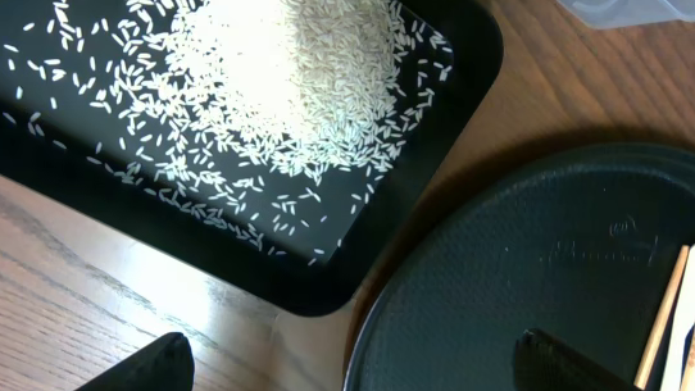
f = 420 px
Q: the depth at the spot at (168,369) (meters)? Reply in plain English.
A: That's 0.083m.
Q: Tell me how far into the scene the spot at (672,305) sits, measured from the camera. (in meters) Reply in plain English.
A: Around 0.312m.
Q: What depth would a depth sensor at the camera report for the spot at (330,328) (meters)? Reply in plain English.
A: It's roughly 0.280m from the lens.
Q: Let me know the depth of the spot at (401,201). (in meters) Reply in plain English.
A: The camera is 0.240m from the spot at (401,201).
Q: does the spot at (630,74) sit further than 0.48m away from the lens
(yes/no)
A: No
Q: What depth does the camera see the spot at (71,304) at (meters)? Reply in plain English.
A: 0.248m, roughly.
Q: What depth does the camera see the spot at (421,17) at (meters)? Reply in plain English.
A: About 0.238m from the camera.
